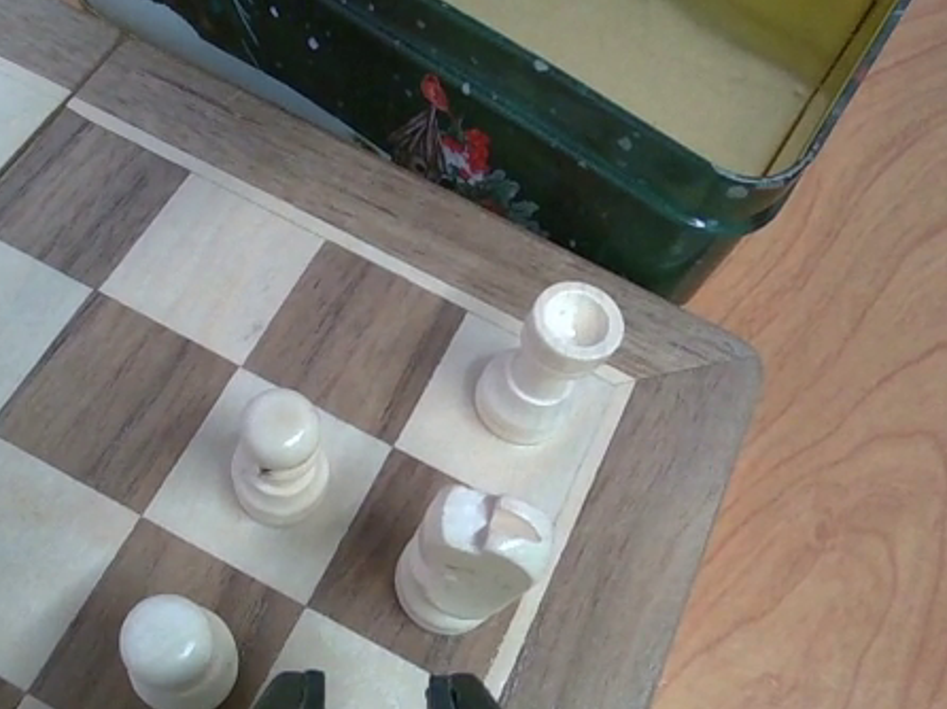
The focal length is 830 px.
Operator: Find the depth of the knight at (474, 555).
Robot: 9.9 cm
Operator: Find the depth of the rook at (544, 361).
Robot: 12.2 cm
Operator: What's the grasp width for the rook at (544, 361)?
Robot: 1.1 cm
